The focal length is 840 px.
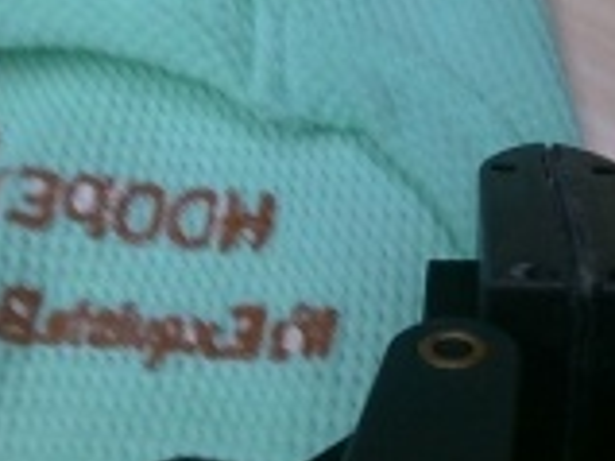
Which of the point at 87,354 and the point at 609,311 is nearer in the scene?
the point at 609,311

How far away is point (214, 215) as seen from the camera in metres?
0.13

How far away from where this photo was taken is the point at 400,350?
70 millimetres

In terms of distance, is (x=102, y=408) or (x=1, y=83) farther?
(x=1, y=83)

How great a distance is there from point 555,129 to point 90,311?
0.232 ft

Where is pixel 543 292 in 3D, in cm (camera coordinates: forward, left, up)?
(7.0, -2.0, -0.5)

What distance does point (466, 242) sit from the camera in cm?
9.7

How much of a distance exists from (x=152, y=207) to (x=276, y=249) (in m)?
0.03

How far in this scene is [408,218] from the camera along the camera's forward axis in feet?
0.33

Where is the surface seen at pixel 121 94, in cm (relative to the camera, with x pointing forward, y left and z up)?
(12.7, 2.6, 2.0)

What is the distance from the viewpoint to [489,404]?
6.2cm

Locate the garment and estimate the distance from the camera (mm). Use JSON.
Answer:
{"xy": [71, 13], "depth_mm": 138}

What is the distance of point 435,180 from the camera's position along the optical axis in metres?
0.10

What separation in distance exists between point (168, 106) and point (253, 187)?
0.02m

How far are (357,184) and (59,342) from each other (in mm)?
42

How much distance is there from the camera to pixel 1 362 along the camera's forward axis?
0.11m

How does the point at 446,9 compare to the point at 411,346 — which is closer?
the point at 411,346

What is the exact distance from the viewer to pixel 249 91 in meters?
0.11
